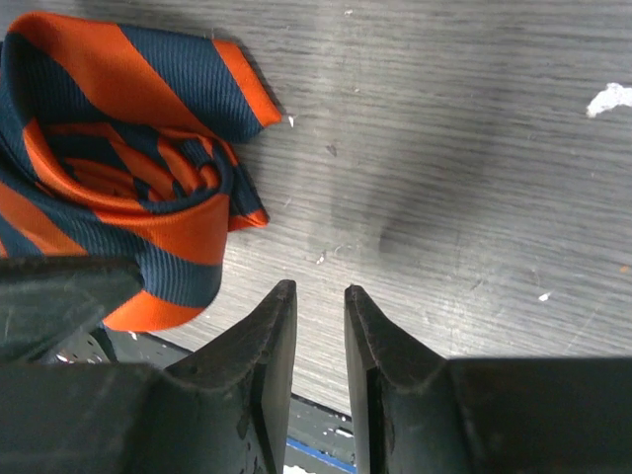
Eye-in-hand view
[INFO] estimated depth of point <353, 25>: 4 in.
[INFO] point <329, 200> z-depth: 6 in.
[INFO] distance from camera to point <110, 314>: 5 in.
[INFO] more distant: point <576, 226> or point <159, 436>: Point <576, 226>.
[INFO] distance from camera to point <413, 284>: 6 in.
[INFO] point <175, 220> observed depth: 4 in.
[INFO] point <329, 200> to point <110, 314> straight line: 3 in.
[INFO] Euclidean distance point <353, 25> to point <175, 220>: 3 in.
